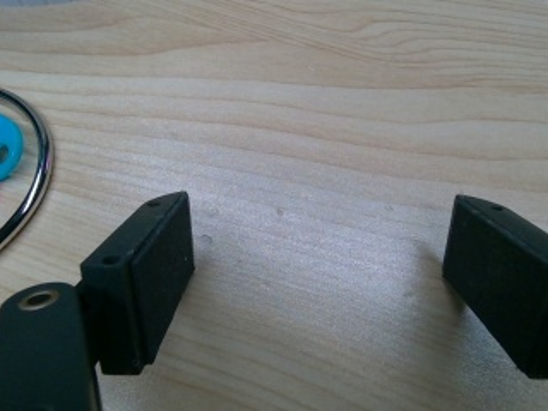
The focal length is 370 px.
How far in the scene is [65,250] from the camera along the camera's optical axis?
4.29 inches

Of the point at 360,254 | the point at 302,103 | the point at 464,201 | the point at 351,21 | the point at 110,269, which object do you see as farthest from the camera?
the point at 351,21

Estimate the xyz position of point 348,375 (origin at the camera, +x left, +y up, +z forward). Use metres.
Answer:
(-0.019, -0.042, 0.091)

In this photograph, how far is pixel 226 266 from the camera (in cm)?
10.6

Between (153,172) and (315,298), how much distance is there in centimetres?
6.5

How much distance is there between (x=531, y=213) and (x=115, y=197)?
0.13 m

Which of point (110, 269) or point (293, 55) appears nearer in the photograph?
point (110, 269)

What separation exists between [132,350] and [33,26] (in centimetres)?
15.5

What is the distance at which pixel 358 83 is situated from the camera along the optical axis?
0.452 feet

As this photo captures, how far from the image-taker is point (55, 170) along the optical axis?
0.401 ft

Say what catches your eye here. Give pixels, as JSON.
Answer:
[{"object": "metal ring", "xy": [24, 206]}]

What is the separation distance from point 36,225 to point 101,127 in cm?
3.9

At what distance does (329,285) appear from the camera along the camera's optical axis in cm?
10.2

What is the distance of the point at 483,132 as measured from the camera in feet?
0.41

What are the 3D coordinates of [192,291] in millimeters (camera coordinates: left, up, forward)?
(22, -24, 103)

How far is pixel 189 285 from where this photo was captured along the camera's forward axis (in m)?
0.10

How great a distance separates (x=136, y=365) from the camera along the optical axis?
0.07 metres

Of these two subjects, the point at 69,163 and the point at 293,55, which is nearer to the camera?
the point at 69,163
